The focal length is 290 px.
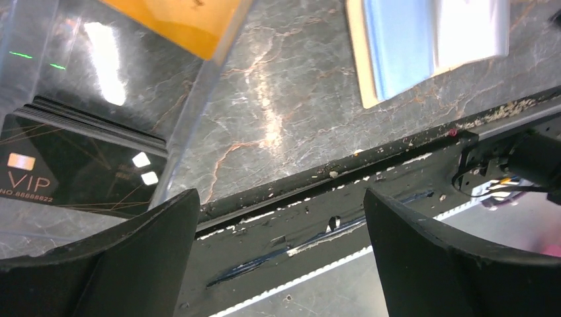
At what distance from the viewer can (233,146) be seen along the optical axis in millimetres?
254

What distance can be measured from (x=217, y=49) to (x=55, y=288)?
19.3cm

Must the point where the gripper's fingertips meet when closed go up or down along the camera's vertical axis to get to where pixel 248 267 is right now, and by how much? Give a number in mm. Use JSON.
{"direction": "down", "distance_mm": 103}

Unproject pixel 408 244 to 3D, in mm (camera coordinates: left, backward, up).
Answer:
(-42, -97, -29)

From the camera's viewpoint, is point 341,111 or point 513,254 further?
point 341,111

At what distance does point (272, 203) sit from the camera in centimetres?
30.6

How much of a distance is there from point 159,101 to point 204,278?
193 mm

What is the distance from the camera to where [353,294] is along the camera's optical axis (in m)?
0.425

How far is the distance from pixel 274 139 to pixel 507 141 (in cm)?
32.9

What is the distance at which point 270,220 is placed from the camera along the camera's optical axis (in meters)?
0.307

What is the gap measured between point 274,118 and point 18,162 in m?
0.176

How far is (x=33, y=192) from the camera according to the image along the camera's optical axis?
0.563ft

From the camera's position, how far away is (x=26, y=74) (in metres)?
0.181

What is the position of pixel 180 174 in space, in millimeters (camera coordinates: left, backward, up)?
(91, -248, -12)

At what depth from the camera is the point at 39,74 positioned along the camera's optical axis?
18.3 centimetres

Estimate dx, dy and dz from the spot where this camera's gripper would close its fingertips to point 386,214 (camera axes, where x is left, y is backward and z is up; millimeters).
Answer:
(-44, 31, -4)

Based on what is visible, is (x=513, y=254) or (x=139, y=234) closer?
(x=513, y=254)

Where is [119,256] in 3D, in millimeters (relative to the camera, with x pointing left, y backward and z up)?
(45, -76, -26)

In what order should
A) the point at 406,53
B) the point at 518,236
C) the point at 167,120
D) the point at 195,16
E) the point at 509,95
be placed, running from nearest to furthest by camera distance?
the point at 195,16 < the point at 167,120 < the point at 406,53 < the point at 509,95 < the point at 518,236

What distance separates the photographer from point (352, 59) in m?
0.258

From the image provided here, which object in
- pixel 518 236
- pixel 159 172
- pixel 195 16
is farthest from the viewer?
pixel 518 236

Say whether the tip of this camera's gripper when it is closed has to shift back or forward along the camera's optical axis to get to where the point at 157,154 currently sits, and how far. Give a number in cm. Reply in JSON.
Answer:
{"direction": "forward", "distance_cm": 4.1}

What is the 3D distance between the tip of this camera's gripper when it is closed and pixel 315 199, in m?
0.173

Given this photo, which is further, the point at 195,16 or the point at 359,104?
the point at 359,104

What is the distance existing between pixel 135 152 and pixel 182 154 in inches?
2.30

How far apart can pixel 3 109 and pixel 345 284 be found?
1.336 feet

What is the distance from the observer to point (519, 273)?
0.169 feet
